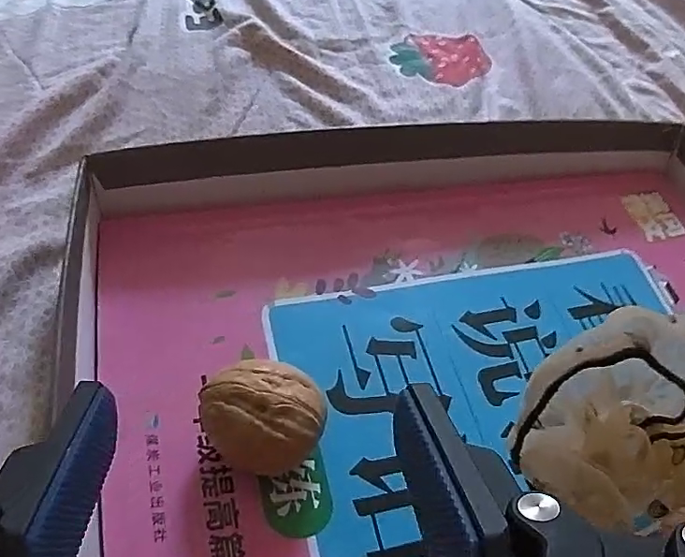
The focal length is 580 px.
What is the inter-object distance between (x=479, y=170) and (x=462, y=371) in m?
0.101

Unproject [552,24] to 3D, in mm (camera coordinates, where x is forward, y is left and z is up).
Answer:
(382, -162, 184)

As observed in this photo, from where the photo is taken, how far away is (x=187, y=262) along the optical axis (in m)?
0.206

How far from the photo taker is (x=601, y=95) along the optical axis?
32.9 centimetres

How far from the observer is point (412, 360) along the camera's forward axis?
0.193 m

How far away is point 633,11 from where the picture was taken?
0.429 metres

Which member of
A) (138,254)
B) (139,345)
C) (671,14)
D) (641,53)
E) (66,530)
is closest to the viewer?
(66,530)

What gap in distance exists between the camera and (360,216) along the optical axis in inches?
9.12

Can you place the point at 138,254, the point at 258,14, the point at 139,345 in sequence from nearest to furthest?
the point at 139,345 < the point at 138,254 < the point at 258,14

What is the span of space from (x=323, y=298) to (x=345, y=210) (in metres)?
0.045

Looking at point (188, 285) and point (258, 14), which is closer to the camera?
point (188, 285)

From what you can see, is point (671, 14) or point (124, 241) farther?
point (671, 14)

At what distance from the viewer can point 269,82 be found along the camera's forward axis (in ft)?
0.935

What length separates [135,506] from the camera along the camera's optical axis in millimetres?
148

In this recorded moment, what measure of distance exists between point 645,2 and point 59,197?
528 millimetres

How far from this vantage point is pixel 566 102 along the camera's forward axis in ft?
1.053

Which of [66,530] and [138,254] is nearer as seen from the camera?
[66,530]

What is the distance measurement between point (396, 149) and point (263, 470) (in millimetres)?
142

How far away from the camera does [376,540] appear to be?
0.500 feet

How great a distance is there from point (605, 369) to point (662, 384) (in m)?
0.020

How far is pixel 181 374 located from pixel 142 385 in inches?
0.50

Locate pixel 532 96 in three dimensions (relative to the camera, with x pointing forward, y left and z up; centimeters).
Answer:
(31.9, -11.5, 10.5)

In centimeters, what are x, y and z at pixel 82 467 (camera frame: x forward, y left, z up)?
(9.2, 4.5, -3.5)
